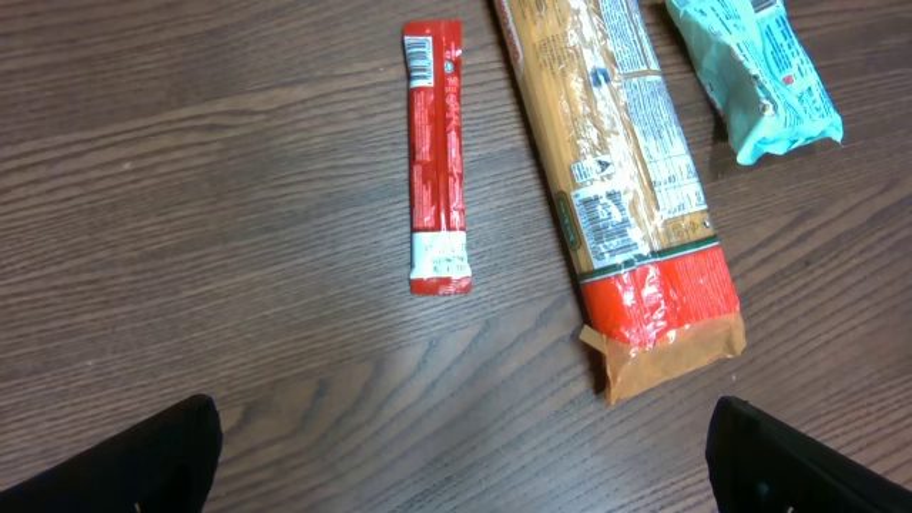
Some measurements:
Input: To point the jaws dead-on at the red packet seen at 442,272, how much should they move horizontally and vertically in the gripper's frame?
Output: 0.008 metres left; 0.045 metres down
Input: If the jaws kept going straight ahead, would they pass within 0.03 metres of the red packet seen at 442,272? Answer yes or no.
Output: No
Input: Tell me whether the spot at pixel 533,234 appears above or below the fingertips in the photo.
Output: Above
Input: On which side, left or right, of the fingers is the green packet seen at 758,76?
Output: Right
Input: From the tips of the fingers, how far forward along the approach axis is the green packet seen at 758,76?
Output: Around 0.214 metres
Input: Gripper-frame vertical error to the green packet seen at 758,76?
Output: 0.050 metres up
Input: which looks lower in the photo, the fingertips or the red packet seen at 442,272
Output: The fingertips
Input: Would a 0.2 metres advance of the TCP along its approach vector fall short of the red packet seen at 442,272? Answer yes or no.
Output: No
